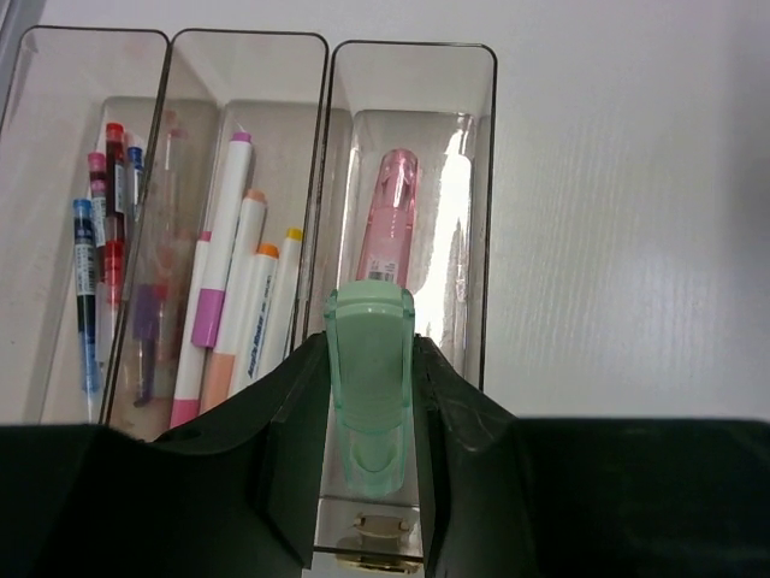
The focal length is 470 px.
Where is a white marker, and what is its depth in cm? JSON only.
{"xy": [238, 151], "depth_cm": 26.5}
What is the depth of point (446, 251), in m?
0.265
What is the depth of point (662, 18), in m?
0.280
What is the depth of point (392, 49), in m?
0.226
